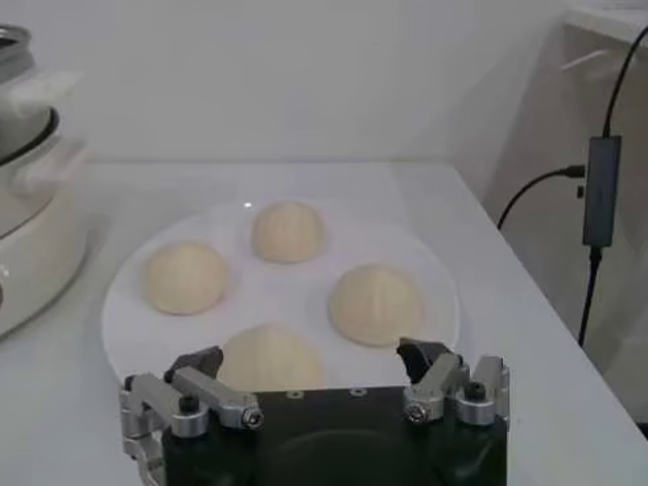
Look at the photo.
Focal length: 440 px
Input: depth of the surface at (x=470, y=174)
No need to be exact. Reply in plain English.
Output: Along the camera's viewing axis, the surface at (x=470, y=174) is 717 millimetres out.
Input: Depth of the surface at (x=384, y=184) from the viewer? No need to be exact. Reply in plain English.
Output: As far as I can tell, the surface at (x=384, y=184) is 641 millimetres from the camera.
Input: Along the optical axis, what's the offset from the surface at (x=60, y=378) to the surface at (x=194, y=301)? No need to be exact. Reply in plain English.
Output: The offset in depth of the surface at (x=194, y=301) relative to the surface at (x=60, y=378) is 69 millimetres.
Input: Guess how far the surface at (x=65, y=122) is from the lens. No need to be exact. Reply in plain English.
Output: The range from the camera to the surface at (x=65, y=122) is 637 millimetres.
Input: Of the two, the surface at (x=576, y=221) and the surface at (x=60, y=19), which one is farther back? Reply in plain English.
Output: Of the surface at (x=576, y=221) and the surface at (x=60, y=19), the one farther from the camera is the surface at (x=576, y=221).
Input: Distance, the surface at (x=194, y=301) to the surface at (x=384, y=184)? No need to be exact. Reply in plain English.
Output: The Euclidean distance from the surface at (x=194, y=301) to the surface at (x=384, y=184) measures 350 millimetres.
